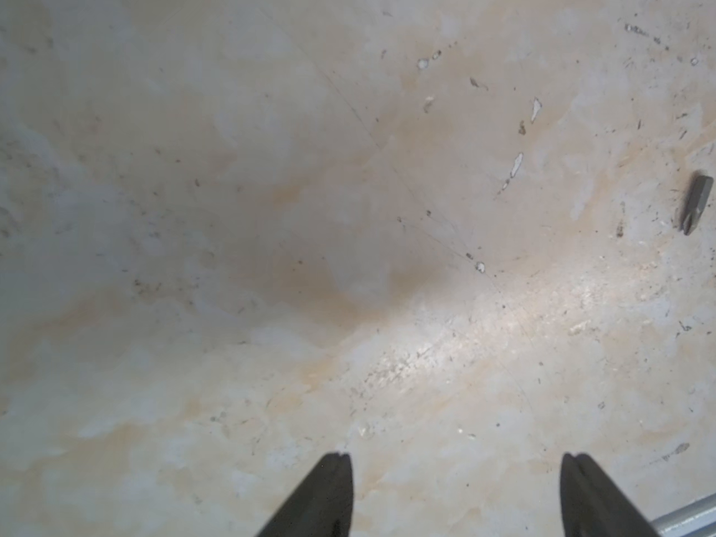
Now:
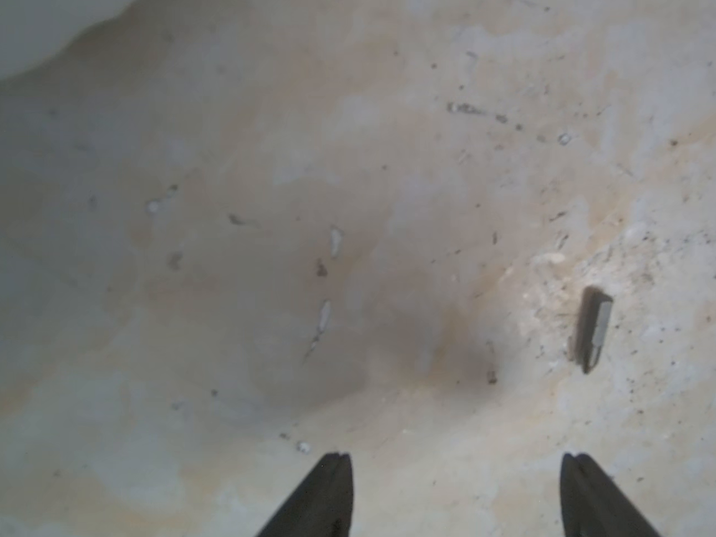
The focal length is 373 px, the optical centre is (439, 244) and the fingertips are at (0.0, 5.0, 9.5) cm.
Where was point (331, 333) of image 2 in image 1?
[518, 178]
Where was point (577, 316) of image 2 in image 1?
[684, 192]
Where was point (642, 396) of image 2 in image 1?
out of view
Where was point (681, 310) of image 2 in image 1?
out of view
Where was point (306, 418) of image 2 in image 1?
[488, 244]
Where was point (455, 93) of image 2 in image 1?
[631, 18]
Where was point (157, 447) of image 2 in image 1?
[378, 251]
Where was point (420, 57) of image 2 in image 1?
out of view
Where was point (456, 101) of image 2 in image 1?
[630, 23]
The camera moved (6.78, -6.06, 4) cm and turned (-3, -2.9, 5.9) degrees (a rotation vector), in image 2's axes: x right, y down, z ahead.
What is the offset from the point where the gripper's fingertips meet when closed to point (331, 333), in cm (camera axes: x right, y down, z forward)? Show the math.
In image 1: (518, 178)
Lens distortion: small
Corrected for the turn = (518, 178) rotated by (3, 2.9, -5.9) degrees = (531, 148)
Shift in x = 531 - 331 = 200 px
Pixels from centre = 531 - 439 = 92 px
Depth = (focal length * move right - pixels from centre * move ahead) / shift = (373 * 6.78 - 92 * 4) / 200 = (2528.94 - 368) / 200 = 2160.94 / 200 = 10.8 cm
Right of the camera: about -3.1 cm
Down from the camera: about 2.4 cm
From the fingertips = (right, down, depth) - fingertips = (-3.1, 2.4, 10.8) - (0.0, 5.0, 9.5) = (-3.1, -2.6, 1.3) cm
Between the fingers? no
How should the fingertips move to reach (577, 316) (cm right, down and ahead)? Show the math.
In image 1: (684, 192)
Lens distortion: small
Corrected for the turn = (684, 192) rotated by (3, 2.9, -5.9) degrees = (707, 143)
Shift in y = 143 - 316 = -173 px
Pixels from centre = 143 - 244 = -101 px
Depth = (focal length * move down - pixels from centre * move ahead) / shift = (373 * (-6.06) - (-101) * 4) / (-173) = (-2260.38 - (-404)) / (-173) = -1856.38 / (-173) = 10.7 cm
Right of the camera: about 4.0 cm
Down from the camera: about 1.9 cm
From the fingertips = (right, down, depth) - fingertips = (4.0, 1.9, 10.7) - (0.0, 5.0, 9.5) = (4.0, -3.1, 1.2) cm
Between the fingers? no
